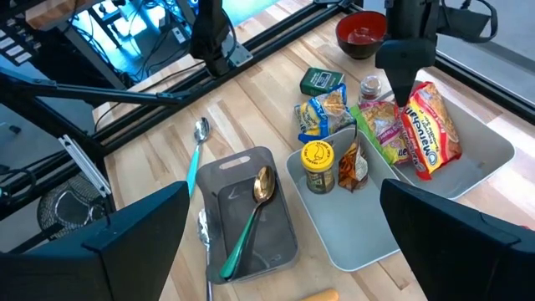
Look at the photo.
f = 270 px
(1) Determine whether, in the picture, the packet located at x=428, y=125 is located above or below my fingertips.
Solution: Above.
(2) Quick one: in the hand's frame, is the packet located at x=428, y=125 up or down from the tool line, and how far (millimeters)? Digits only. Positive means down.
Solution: +56
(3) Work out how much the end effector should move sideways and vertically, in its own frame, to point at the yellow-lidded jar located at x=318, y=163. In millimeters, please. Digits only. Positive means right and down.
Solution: (+64, +103)
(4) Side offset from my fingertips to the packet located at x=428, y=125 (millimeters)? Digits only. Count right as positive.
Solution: +233
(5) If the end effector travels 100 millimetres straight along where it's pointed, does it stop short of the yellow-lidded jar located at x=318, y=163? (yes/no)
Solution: Yes.
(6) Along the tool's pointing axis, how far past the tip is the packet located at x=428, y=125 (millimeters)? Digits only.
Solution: 297
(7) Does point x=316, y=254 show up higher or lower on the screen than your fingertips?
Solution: Lower.
